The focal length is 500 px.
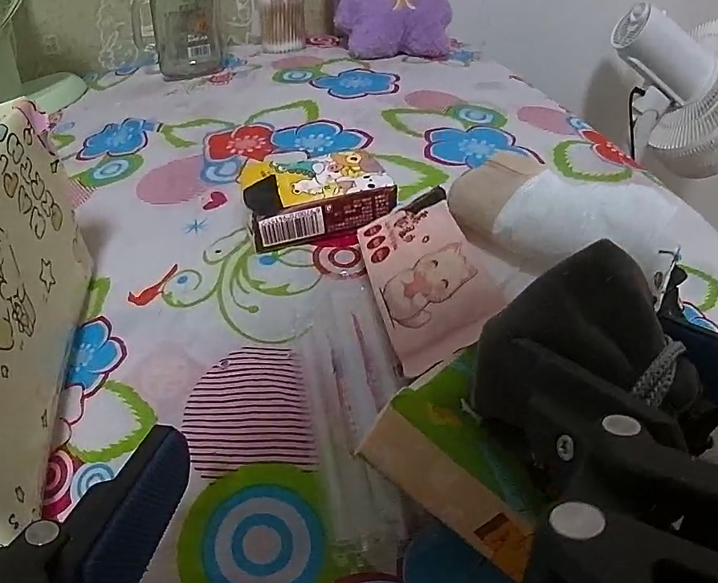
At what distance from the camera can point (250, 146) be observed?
330mm

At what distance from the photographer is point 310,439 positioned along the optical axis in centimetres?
15.8

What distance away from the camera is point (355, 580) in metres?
0.12

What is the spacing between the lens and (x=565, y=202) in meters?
0.15

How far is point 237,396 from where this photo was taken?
17.1 centimetres

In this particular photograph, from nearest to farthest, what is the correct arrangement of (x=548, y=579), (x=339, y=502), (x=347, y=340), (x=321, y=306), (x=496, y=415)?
(x=548, y=579) → (x=496, y=415) → (x=339, y=502) → (x=347, y=340) → (x=321, y=306)

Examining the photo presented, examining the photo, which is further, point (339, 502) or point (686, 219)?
point (686, 219)

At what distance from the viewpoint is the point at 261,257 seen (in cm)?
23.3

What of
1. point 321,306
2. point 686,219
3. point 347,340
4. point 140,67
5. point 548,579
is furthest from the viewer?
point 140,67

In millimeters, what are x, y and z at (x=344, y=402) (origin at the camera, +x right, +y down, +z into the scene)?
(-5, 38, 168)

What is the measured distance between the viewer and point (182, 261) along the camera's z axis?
0.23m

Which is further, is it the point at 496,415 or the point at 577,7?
the point at 577,7

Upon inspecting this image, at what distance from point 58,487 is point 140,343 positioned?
0.07 m

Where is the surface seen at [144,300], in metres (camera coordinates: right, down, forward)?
(-0.098, 0.004, 0.211)

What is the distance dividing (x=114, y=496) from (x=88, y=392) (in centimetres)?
11.1

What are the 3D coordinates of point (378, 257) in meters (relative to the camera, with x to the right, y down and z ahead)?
(0.007, -0.013, 0.185)

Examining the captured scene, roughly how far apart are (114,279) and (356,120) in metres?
0.22

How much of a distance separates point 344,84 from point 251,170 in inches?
9.01

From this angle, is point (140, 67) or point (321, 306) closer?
point (321, 306)

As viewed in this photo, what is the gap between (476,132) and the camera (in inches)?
13.58

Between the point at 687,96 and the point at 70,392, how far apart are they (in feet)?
2.60

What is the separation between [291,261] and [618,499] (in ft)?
0.62

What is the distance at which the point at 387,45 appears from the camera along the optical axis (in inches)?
19.52
